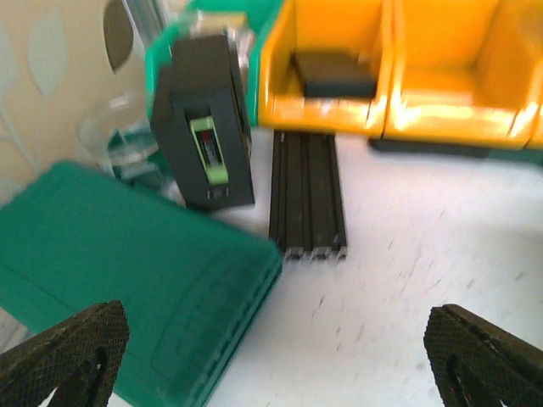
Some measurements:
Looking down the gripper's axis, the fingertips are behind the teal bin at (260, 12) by 15.2 in.
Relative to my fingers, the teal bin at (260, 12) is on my left.
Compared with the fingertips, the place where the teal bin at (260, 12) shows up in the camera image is higher.
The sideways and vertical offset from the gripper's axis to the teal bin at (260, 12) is 1.0 in to the left and 4.5 in up.
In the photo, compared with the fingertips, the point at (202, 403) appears lower.
